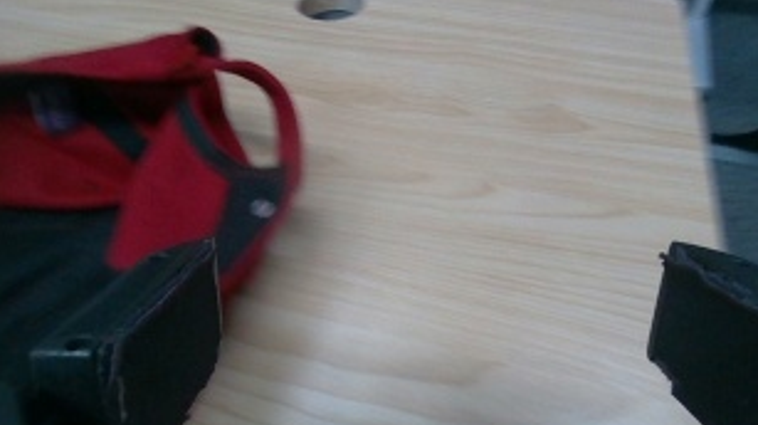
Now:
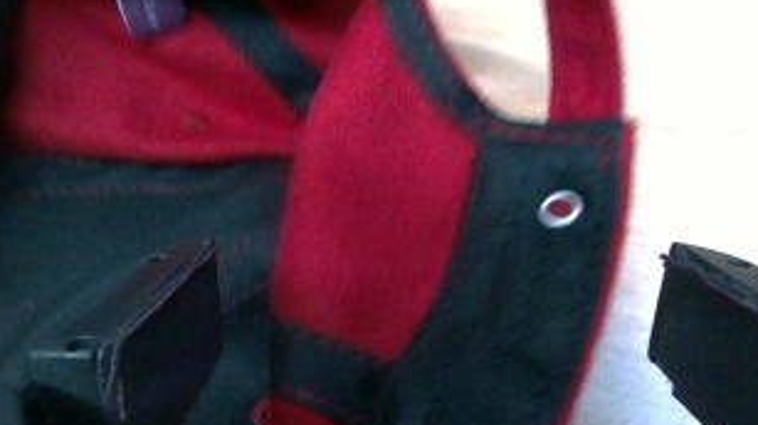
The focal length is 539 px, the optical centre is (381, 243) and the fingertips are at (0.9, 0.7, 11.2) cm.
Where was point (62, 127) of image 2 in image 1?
[0, 190]
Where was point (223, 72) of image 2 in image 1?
[103, 156]
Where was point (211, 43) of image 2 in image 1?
[95, 139]
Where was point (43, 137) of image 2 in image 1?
out of view
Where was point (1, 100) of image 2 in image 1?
out of view
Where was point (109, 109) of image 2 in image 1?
[31, 179]
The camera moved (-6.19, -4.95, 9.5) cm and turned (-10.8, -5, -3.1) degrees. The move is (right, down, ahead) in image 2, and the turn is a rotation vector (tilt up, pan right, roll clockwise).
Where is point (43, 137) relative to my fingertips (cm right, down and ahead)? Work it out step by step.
Match in image 1: out of view, so can't triangulate
Estimated depth: about 15.4 cm
Right of the camera: about -9.8 cm
Down from the camera: about -3.1 cm
Offset = (right, down, depth) - fingertips = (-9.8, -3.1, 15.4) - (0.9, 0.7, 11.2) = (-10.7, -3.8, 4.2) cm
Would closing now pinch that exact spot? no
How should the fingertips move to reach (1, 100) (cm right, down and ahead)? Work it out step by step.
Match in image 1: out of view, so can't triangulate
Estimated depth: about 15.2 cm
Right of the camera: about -10.9 cm
Down from the camera: about -4.1 cm
Offset = (right, down, depth) - fingertips = (-10.9, -4.1, 15.2) - (0.9, 0.7, 11.2) = (-11.8, -4.8, 4.0) cm
Would closing now pinch that exact spot? no
